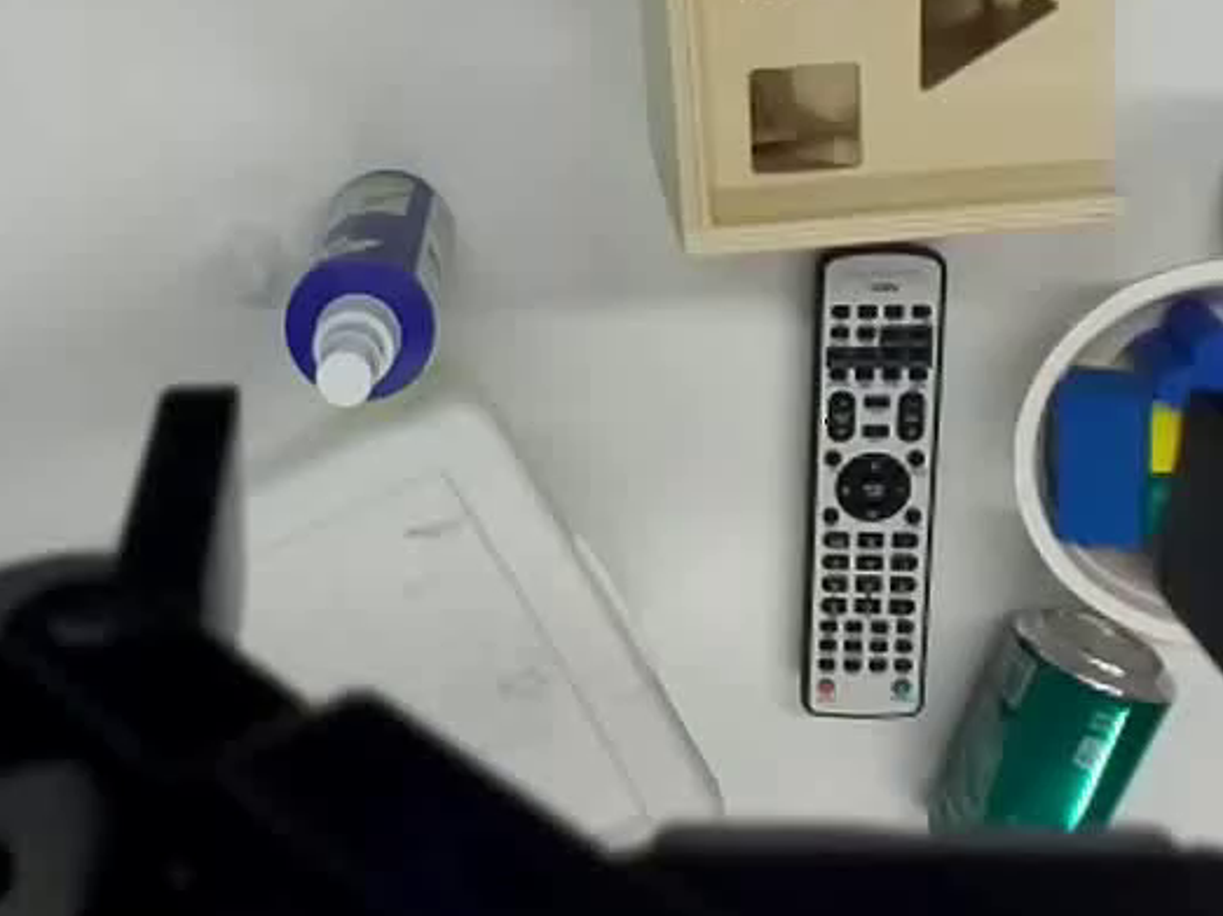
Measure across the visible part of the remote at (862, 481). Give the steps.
Actual size: about 4.9 cm
Endpoints: (811, 479), (933, 484)
Size in the image = sqrt((933 - 811)^2 + (484 - 479)^2) = 122 px
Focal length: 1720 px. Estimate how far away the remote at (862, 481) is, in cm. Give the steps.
Depth = focal length * actual size / size in the image = 1720 * 4.9 / 122 = 69.1 cm
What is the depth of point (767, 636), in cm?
74.4
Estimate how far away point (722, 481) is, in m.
0.728
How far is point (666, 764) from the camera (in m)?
0.625
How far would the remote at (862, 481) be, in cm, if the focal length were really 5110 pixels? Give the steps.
Depth = focal length * actual size / size in the image = 5110 * 4.9 / 122 = 205.2 cm
